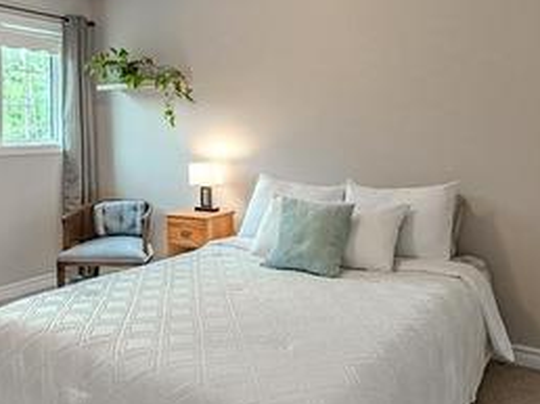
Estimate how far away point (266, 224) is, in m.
3.04
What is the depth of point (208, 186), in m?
3.92
